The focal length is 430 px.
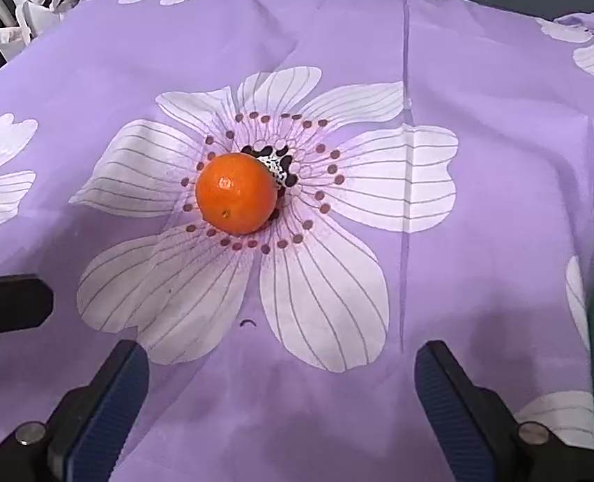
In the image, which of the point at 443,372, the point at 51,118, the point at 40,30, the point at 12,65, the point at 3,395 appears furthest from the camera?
the point at 40,30

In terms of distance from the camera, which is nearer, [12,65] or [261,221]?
[261,221]

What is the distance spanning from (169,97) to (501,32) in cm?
35.1

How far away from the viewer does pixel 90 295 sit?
0.702 ft

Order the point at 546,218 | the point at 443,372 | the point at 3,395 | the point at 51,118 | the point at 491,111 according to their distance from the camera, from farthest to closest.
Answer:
the point at 51,118 → the point at 491,111 → the point at 546,218 → the point at 3,395 → the point at 443,372

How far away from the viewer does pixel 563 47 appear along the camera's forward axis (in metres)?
0.37

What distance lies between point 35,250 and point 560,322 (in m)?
0.29

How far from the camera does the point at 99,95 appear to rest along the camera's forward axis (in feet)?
1.13

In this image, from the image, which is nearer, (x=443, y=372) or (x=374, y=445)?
(x=443, y=372)

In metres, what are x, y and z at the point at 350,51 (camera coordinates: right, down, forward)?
(0.048, -0.168, 0.353)

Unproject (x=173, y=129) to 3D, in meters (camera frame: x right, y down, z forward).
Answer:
(-0.083, -0.075, 0.276)

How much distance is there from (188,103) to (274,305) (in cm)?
16.4

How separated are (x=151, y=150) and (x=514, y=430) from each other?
26.3cm

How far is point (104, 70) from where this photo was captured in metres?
0.37

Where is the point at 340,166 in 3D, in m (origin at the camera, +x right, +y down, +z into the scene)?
(0.026, -0.044, 0.251)

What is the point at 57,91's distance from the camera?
361 millimetres

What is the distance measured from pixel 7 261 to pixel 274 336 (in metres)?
0.18

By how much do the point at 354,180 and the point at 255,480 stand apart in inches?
6.67

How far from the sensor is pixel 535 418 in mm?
148

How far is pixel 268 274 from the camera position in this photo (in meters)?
0.23

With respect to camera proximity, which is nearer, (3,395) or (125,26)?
(3,395)

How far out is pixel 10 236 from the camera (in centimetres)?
24.7

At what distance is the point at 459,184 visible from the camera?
0.23 metres
